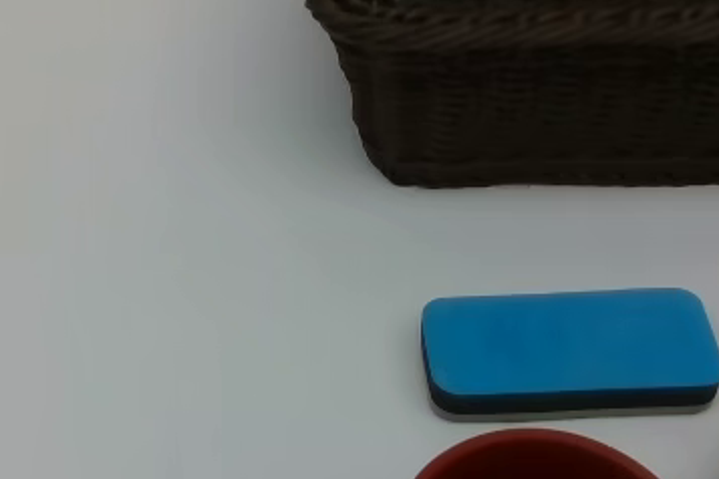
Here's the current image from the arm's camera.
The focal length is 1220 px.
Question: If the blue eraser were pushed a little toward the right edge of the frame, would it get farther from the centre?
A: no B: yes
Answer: B

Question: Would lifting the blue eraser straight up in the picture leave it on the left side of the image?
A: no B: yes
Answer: A

